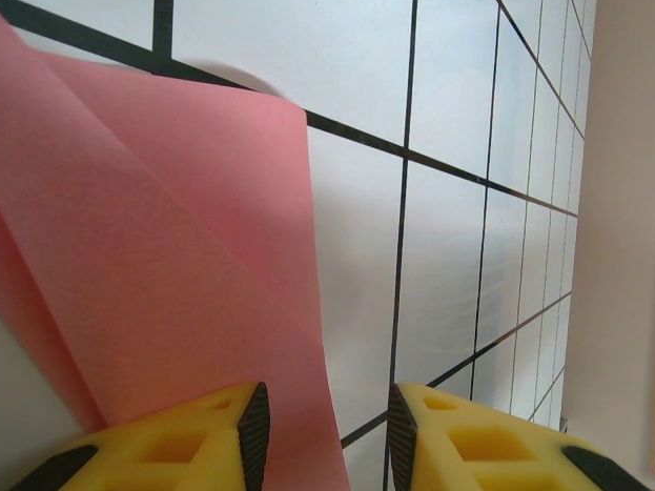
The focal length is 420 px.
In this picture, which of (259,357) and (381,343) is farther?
(381,343)

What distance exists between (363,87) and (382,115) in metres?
0.01

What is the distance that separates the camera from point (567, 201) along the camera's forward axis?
46.7 cm

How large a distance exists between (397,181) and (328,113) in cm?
4.6

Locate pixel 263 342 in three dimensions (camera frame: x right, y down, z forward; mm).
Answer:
(-15, 23, 99)

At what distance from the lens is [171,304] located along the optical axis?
80mm

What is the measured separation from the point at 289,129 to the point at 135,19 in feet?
0.13

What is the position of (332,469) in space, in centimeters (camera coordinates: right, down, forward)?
(0.2, 7.0, 12.9)

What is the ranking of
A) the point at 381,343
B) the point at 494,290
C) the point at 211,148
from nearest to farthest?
the point at 211,148 → the point at 381,343 → the point at 494,290

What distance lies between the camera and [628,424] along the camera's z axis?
1.889 feet

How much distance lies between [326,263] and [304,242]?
0.59 inches

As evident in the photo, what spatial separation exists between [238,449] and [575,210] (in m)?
0.56

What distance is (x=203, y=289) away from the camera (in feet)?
0.28

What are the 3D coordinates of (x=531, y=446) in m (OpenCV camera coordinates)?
(0.032, 0.031, 0.064)

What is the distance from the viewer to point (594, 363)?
23.36 inches

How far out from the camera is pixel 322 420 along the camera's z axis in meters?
0.12

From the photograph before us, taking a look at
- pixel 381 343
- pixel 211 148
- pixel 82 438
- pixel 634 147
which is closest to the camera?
pixel 82 438

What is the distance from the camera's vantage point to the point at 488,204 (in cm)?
24.0

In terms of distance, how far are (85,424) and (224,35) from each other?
0.08 m

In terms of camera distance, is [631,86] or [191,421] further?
[631,86]

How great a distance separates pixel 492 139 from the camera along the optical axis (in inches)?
9.38

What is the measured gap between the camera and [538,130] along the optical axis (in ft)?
1.09
